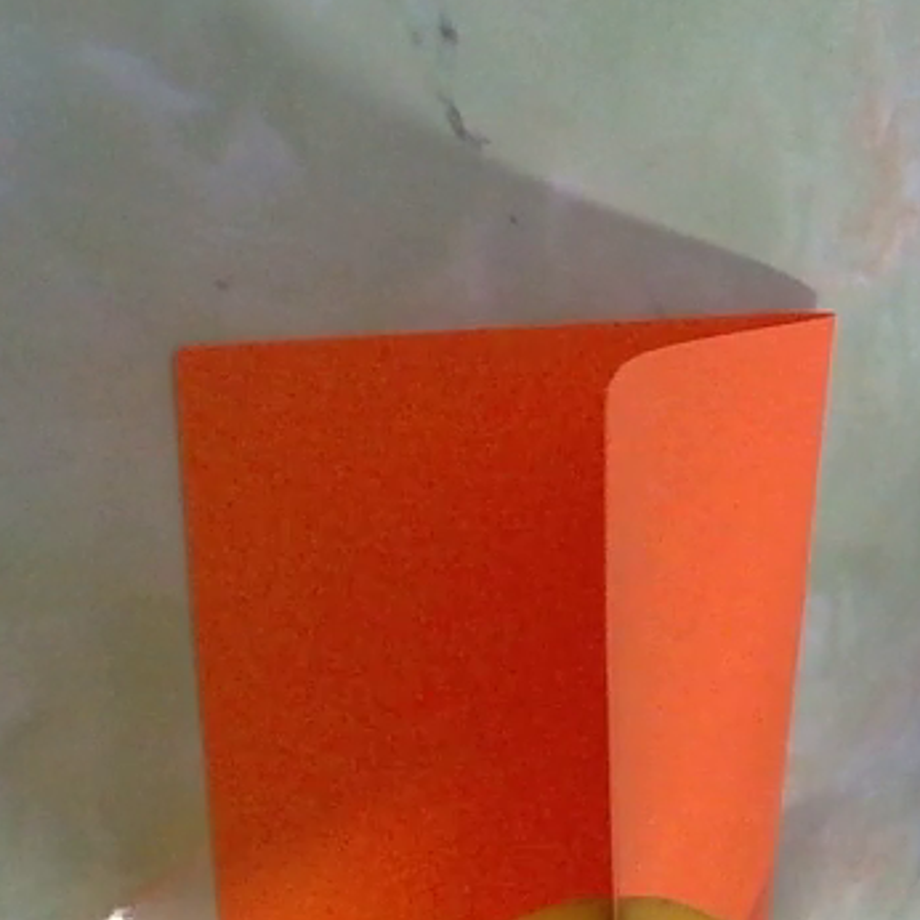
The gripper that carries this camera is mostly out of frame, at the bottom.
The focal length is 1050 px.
Estimate how far the orange paper at pixel (421,647) sits to the left or right of the gripper tips. I need it in mm. Roughly is fine.
17mm left

how far forward must the claw go to be level with the orange paper at pixel (421,647)
I need it in mm. Roughly is fine.
5mm

In the tool frame, where vertically is the orange paper at pixel (421,647) compared with the gripper's line of pointing in mm? Roughly is fine.
23mm up

